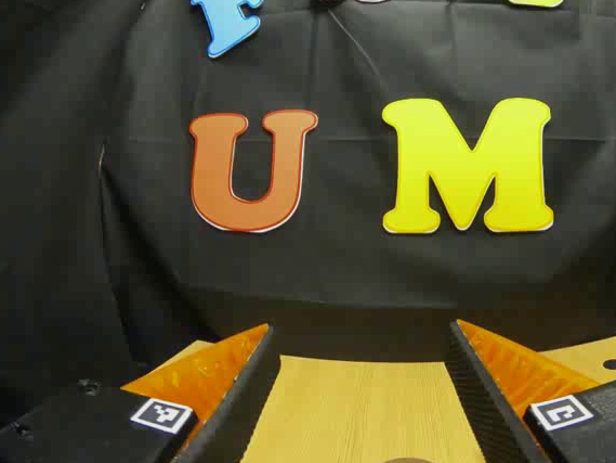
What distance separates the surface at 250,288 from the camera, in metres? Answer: 0.709 metres
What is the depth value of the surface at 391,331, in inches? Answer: 26.0 inches
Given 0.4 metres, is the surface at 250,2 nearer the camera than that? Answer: No
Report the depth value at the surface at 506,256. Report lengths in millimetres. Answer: 585 millimetres
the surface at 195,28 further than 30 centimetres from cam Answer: Yes
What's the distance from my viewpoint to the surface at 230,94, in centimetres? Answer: 69.1 centimetres
